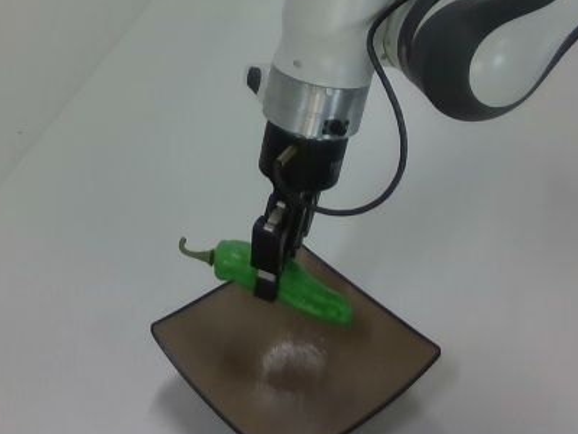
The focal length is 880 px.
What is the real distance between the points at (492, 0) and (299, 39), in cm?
15.1
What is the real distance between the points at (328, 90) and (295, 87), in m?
0.028
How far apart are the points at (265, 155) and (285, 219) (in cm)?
5.9
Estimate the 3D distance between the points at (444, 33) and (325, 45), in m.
0.097
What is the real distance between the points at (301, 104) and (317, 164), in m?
0.059
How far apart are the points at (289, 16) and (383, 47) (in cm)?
8.9
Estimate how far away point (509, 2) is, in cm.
65.0
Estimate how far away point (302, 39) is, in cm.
72.1
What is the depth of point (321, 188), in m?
0.775
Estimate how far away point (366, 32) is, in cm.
70.9
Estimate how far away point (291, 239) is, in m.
0.804
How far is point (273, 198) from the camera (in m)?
0.782
